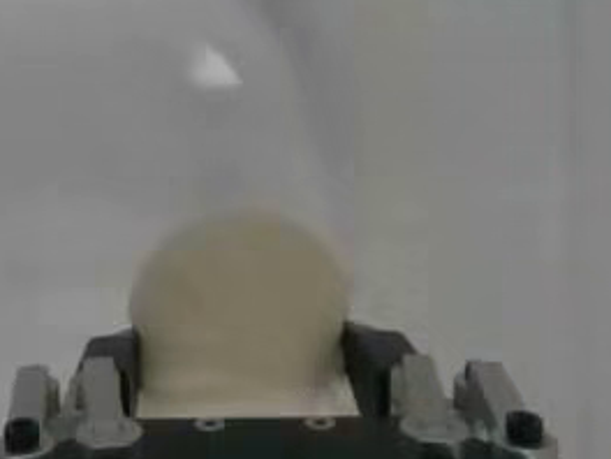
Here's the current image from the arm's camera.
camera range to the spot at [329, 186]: 369 mm
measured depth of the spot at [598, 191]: 441 mm
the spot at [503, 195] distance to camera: 426 mm
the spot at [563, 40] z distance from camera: 435 mm
